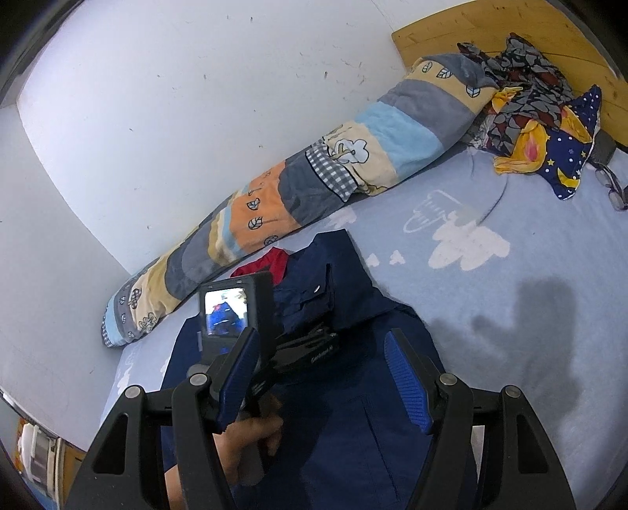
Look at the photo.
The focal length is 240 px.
Find the distance between the point at 407,439 and the camera.
[a] 107 mm
[b] 177 mm
[b] 177 mm
need distance the point at 479,270 to the point at 348,415
[a] 494 mm
[b] 241 mm
[b] 241 mm
how far away is the point at 428,133 from the point at 440,327
[a] 900 mm
[b] 428 mm
[c] 203 mm
[d] 1895 mm
[b] 428 mm
Estimate how far from the lens the point at 307,399 is.
[a] 945 mm
[b] 267 mm
[c] 502 mm
[b] 267 mm
Of the point at 479,270 and the point at 428,133, is the latter farther from the camera?
[a] Yes
[b] No
[a] Yes
Tell me the distance between the point at 307,399 and the point at 246,294.
[a] 348 mm
[b] 170 mm
[b] 170 mm
does the point at 348,415 sit closer to the lens than the point at 246,294 does
[a] No
[b] Yes
[a] No
How far into the scene is the point at 440,327, counting from the camera?
[a] 1192 mm
[b] 549 mm
[c] 253 mm
[d] 116 mm
[c] 253 mm
